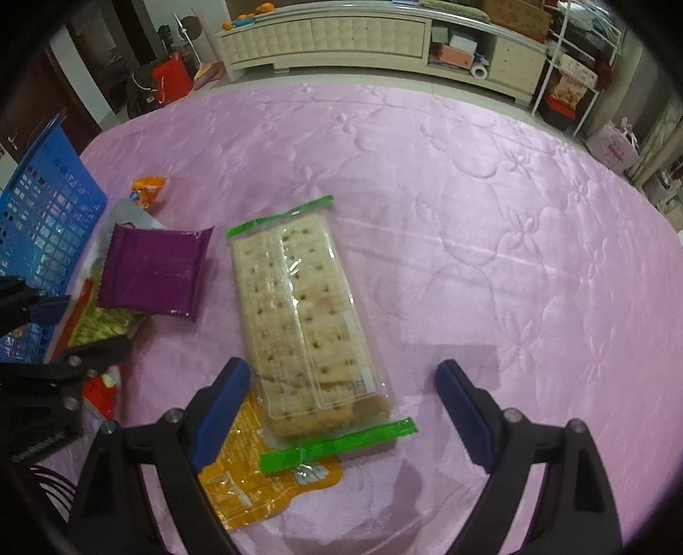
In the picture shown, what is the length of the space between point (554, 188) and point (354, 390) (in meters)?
0.197

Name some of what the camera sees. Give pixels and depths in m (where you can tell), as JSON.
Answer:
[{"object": "yellow-orange packet", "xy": [255, 482], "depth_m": 0.088}, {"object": "pink quilted cloth", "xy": [512, 213], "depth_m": 0.130}, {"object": "cream cabinet", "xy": [341, 38]}]

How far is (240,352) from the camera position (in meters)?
0.113

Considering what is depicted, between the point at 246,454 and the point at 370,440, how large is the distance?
55 millimetres

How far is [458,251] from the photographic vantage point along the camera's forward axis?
0.123 meters

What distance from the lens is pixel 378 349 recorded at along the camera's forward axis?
109 mm

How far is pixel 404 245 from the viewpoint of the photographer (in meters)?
0.126

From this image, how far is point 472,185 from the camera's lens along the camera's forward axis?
0.138m

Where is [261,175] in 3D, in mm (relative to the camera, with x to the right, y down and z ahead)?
(-52, -74, 152)

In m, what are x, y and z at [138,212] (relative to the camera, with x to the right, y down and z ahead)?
(-0.147, -0.056, 0.141)

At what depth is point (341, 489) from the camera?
0.088 meters

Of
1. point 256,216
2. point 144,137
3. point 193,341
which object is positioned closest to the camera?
point 193,341

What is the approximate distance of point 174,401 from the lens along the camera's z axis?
105 mm

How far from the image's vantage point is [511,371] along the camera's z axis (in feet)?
0.328

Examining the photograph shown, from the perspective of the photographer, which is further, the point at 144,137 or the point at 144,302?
the point at 144,137

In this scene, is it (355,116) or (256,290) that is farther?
(355,116)

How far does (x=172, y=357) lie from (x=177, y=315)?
0.075ft

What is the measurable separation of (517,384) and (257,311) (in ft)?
0.408
